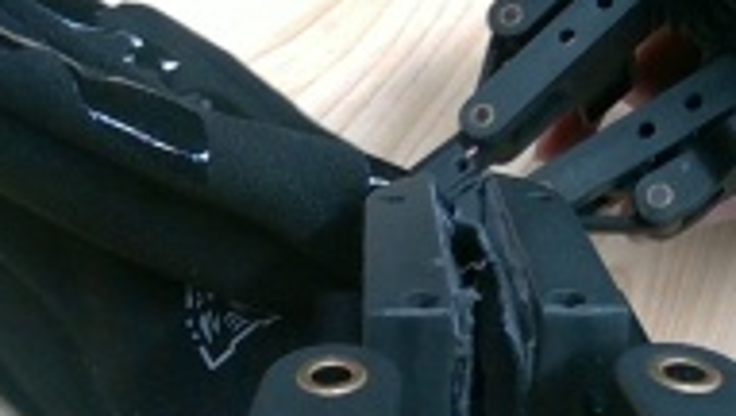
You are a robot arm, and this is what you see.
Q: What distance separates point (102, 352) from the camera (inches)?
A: around 5.1 inches
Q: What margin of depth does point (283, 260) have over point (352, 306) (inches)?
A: around 0.9 inches
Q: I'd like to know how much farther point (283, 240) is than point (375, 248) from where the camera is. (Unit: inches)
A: around 1.0 inches
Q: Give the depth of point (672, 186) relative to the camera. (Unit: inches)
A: around 6.1 inches
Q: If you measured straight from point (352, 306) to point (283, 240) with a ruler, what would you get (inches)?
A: around 1.0 inches
